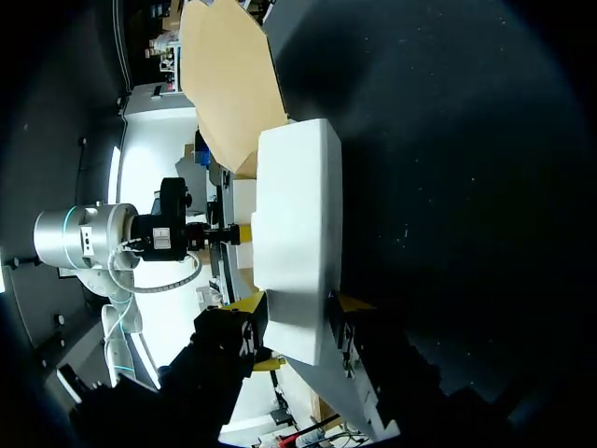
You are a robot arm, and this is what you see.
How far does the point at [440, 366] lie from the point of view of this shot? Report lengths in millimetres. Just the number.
63

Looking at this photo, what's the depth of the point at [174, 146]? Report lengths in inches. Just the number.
105.4

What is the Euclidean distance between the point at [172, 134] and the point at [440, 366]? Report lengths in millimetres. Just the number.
3817

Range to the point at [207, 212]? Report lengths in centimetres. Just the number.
130.7

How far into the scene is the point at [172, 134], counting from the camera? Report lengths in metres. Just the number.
2.623

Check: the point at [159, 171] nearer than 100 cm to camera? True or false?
False.

